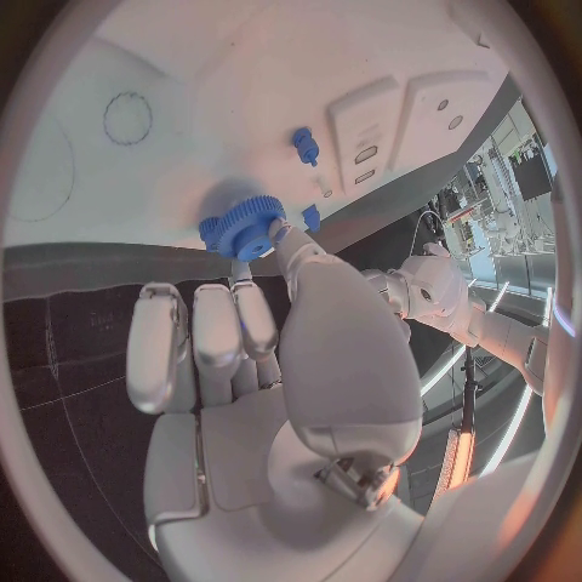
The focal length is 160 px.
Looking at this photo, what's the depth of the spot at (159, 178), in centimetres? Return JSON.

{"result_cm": 7.4}

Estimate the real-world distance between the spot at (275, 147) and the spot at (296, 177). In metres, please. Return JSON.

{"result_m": 0.043}

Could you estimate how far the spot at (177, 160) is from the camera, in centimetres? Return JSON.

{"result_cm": 7.2}

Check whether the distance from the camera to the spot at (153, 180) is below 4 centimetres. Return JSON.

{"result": false}

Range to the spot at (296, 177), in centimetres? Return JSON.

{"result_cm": 13.7}

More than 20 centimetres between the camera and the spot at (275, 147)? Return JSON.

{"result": false}

